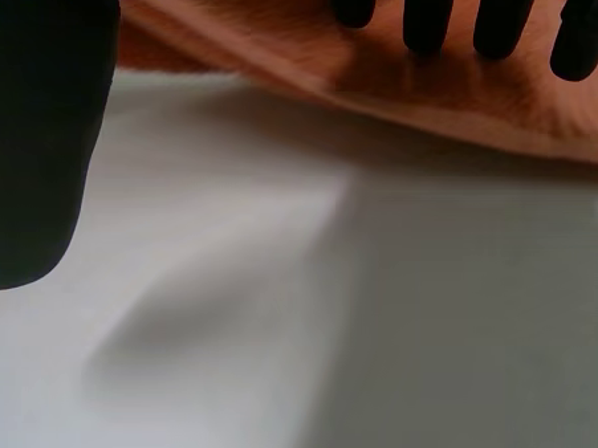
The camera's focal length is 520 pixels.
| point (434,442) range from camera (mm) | 115 |
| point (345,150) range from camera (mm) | 186 |
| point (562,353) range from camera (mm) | 125 |
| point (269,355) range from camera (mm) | 135 |
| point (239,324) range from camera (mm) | 143 |
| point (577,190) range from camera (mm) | 163 |
